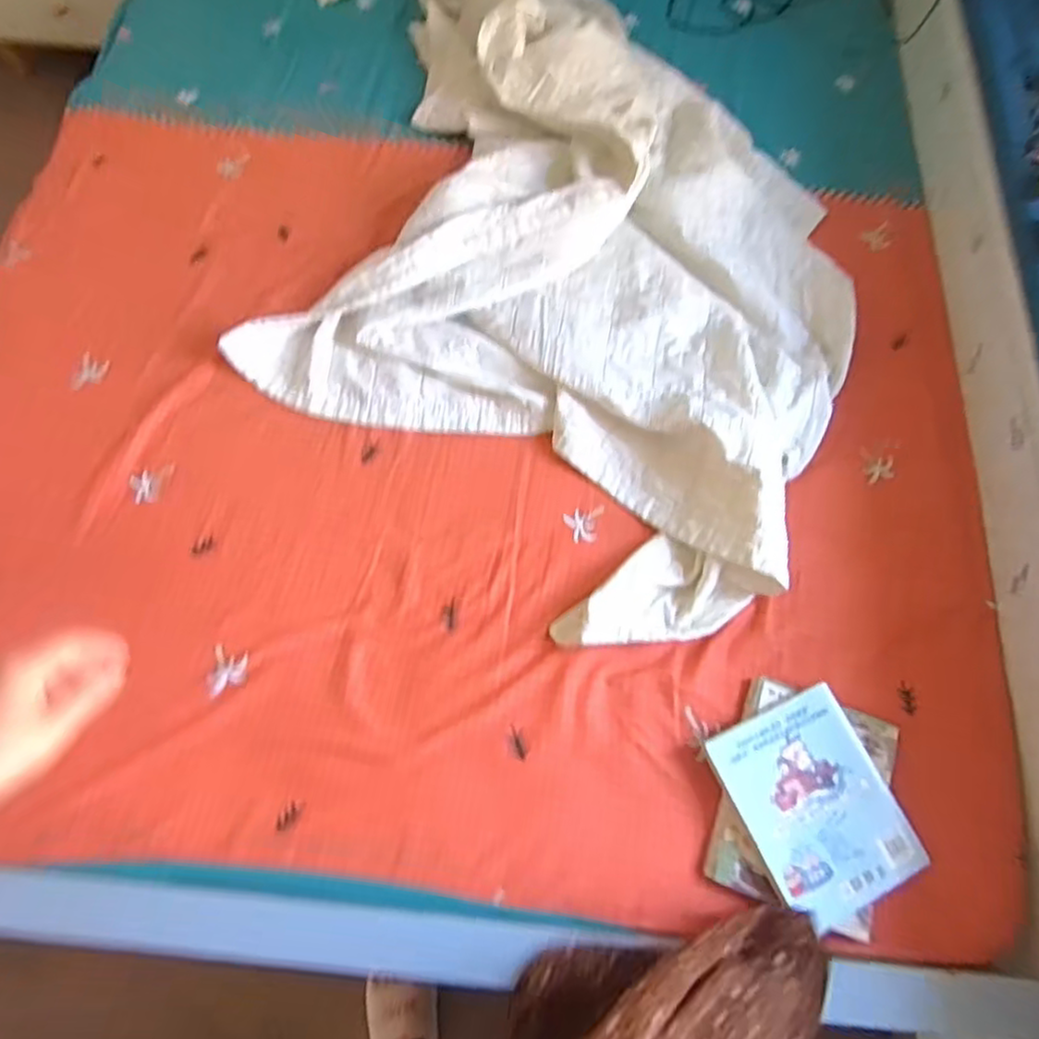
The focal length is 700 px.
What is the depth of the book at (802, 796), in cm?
79.0
